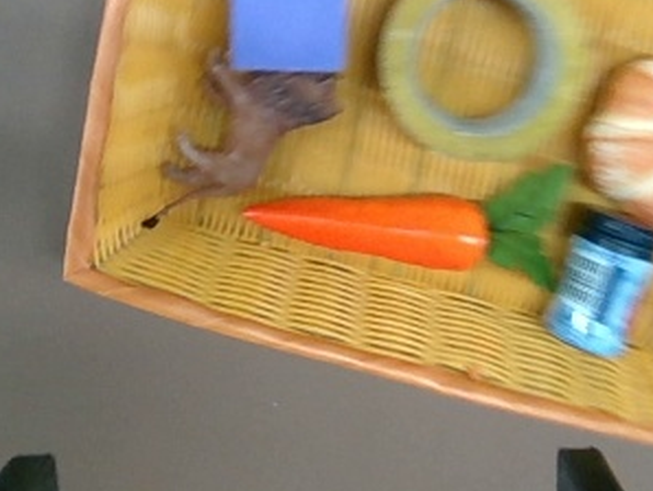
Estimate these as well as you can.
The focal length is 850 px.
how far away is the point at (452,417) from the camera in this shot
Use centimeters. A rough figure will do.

The depth is 55 centimeters.

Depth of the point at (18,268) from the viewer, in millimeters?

Approximately 534 millimeters.

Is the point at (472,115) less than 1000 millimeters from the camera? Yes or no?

Yes

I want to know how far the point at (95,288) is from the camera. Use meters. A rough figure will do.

Its depth is about 0.47 meters.

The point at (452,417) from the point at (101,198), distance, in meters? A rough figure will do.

Looks like 0.26 meters.

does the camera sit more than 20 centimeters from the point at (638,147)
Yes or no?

Yes

